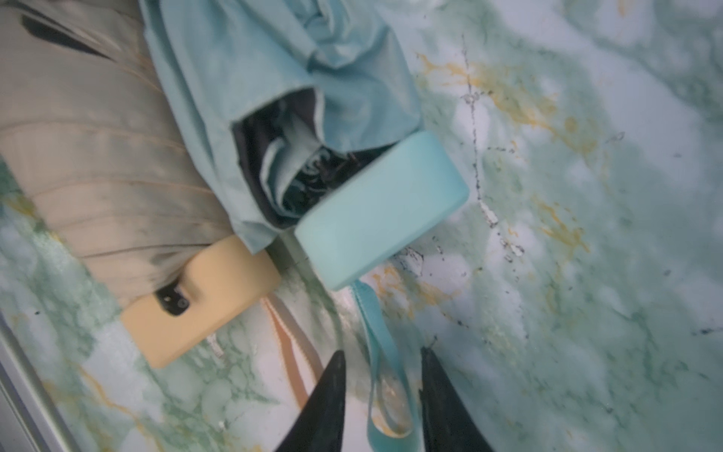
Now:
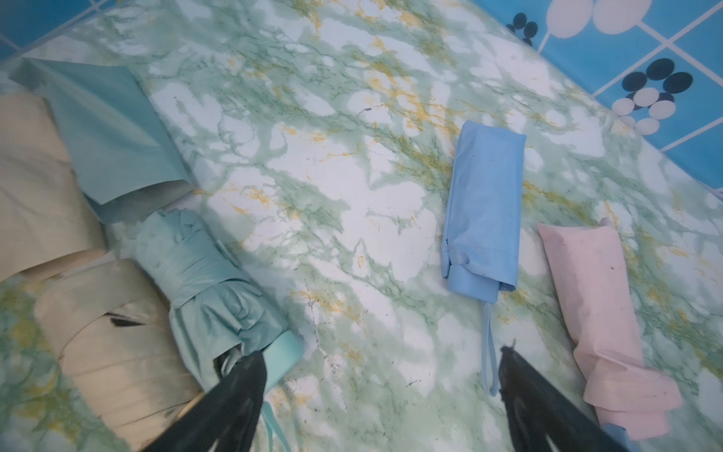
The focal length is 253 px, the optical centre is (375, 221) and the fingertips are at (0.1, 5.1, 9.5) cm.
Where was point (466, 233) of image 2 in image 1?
out of view
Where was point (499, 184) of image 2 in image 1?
out of view
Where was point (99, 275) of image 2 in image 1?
out of view
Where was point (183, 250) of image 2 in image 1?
out of view
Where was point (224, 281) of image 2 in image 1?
out of view
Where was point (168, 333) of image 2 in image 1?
[164, 97]
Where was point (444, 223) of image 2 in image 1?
out of view
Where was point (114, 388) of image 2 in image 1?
[42, 179]
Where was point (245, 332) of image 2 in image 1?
[334, 75]
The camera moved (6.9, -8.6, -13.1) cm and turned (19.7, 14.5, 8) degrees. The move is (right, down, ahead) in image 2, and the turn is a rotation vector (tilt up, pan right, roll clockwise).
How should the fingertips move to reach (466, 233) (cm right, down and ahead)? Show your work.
In image 1: out of view, so can't triangulate
Depth by eye ≈ 24.4 cm
Right of the camera = (x - centre x) · depth / focal length = (466 - 375) · 24.4 / 253 = 8.8 cm
Down from the camera = (y - centre y) · depth / focal length = (233 - 221) · 24.4 / 253 = 1.2 cm
Offset = (right, down, depth) - fingertips = (8.8, 1.2, 24.4) - (0.1, 5.1, 9.5) = (8.7, -3.9, 14.9) cm
Between the fingers? no
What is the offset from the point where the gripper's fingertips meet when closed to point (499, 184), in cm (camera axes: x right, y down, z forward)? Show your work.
In image 1: out of view, so can't triangulate
Depth by eye ≈ 25.6 cm
Right of the camera ≈ 12.6 cm
Down from the camera ≈ -3.5 cm
Offset = (right, down, depth) - fingertips = (12.6, -3.5, 25.6) - (0.1, 5.1, 9.5) = (12.5, -8.6, 16.1) cm
Between the fingers? no
